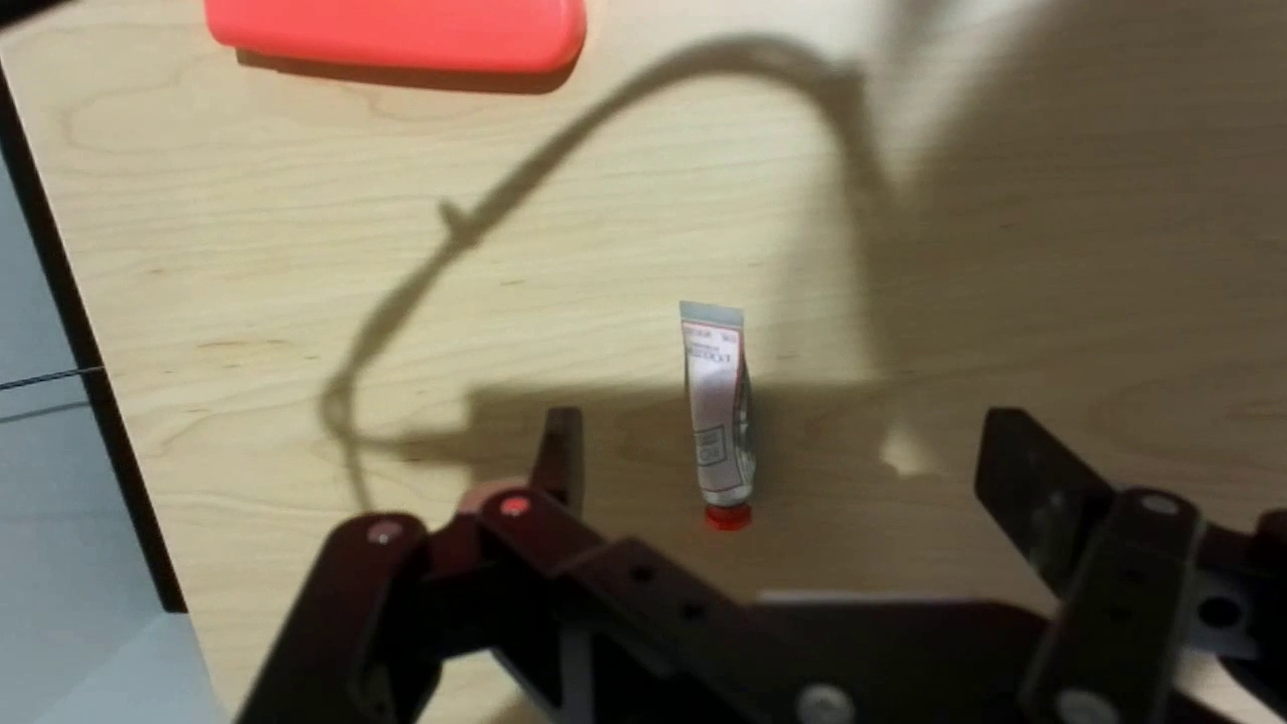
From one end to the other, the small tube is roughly 82mm.
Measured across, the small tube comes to 21mm.
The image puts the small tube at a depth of 245mm.
